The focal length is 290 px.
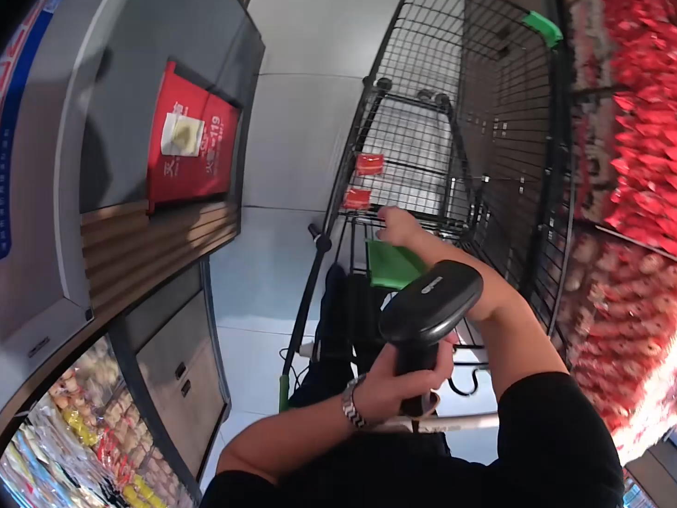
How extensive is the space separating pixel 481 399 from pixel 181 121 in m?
0.871

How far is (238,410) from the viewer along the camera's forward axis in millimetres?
1396

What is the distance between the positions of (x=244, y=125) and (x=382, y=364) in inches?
42.47

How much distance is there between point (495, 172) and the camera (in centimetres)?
67.4

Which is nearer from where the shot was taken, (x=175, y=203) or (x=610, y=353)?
(x=610, y=353)

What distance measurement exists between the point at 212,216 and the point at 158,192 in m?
0.281

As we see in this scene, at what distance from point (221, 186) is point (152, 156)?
1.356 ft

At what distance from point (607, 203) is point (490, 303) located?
304 mm

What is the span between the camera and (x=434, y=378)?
0.781 ft

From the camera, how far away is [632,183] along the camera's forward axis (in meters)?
0.257

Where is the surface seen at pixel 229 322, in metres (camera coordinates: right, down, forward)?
(-0.532, 0.317, 1.273)

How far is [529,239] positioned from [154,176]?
88.6 centimetres

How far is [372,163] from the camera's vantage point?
2.367 feet

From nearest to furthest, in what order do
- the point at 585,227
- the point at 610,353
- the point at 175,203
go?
the point at 610,353 → the point at 585,227 → the point at 175,203

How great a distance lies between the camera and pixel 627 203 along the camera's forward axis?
10.64 inches

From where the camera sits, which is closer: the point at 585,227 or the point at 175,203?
the point at 585,227

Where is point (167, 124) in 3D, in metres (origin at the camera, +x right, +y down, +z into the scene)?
(-0.433, -0.317, 0.560)

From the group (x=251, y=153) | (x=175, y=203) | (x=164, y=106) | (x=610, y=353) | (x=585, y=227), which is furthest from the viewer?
(x=251, y=153)

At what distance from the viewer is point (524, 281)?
1.838 ft

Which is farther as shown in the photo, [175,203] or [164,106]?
[175,203]

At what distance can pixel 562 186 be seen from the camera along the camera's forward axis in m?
0.437

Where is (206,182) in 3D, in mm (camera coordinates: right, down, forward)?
(-438, -233, 844)

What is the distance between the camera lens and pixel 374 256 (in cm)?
59.8
